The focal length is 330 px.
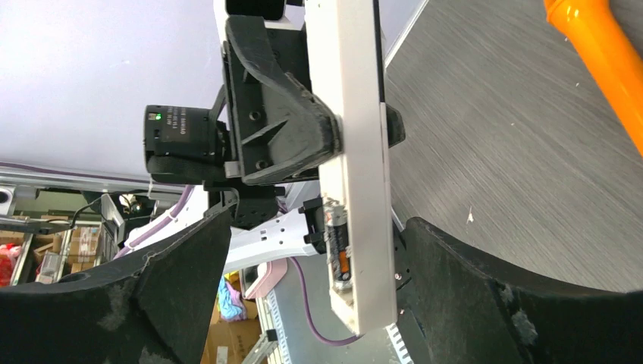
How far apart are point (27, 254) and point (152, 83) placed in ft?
11.778

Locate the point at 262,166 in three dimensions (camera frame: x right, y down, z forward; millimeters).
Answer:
(-35, -10, 189)

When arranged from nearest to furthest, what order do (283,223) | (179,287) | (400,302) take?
(179,287) → (283,223) → (400,302)

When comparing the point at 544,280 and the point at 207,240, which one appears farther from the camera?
the point at 207,240

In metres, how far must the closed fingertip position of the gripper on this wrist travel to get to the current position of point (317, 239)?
0.311

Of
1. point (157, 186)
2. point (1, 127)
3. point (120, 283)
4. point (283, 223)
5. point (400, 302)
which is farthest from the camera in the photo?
point (157, 186)

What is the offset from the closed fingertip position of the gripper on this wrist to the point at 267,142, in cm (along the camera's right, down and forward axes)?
(-2.9, -4.0, 3.7)

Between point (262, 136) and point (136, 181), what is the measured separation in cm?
63.1

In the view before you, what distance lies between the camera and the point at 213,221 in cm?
12.9

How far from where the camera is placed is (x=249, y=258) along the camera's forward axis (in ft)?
1.511

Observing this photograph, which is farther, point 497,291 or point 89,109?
point 89,109

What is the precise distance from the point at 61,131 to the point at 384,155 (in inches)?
26.50

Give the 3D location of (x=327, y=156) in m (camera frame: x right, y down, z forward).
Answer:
(0.002, -0.011, 0.133)

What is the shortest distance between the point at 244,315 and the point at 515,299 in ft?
9.097

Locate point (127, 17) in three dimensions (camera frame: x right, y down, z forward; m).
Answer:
(-0.293, -0.246, 0.483)

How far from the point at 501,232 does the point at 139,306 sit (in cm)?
40.9

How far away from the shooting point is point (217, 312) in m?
2.684

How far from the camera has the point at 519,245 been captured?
37.3 centimetres

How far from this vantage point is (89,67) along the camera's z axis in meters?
0.518

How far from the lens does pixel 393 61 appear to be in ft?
1.933

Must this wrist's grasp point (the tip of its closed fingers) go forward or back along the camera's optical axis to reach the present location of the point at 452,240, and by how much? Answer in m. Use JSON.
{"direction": "back", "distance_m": 0.041}

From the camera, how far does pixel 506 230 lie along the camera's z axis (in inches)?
15.27

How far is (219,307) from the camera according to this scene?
8.594 feet

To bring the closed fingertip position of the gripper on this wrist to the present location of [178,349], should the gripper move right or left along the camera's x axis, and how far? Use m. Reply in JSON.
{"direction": "left", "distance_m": 0.040}

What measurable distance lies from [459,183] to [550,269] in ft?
0.487

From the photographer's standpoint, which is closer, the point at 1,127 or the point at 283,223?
the point at 283,223

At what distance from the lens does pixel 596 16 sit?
305 millimetres
